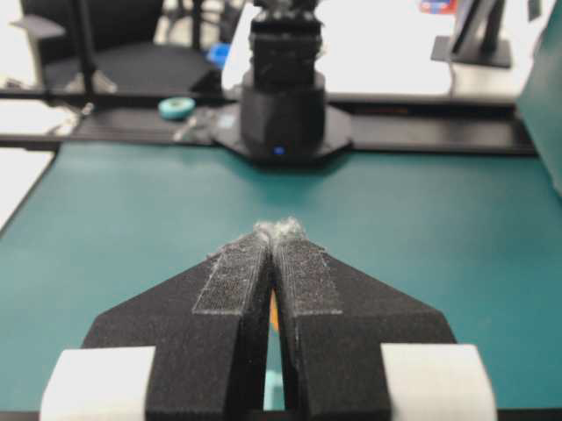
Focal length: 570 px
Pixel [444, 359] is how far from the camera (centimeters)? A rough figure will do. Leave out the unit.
8

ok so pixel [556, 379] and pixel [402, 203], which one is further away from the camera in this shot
pixel [402, 203]

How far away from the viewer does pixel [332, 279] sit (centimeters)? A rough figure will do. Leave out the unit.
11

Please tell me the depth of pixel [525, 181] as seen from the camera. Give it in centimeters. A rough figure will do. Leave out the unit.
77

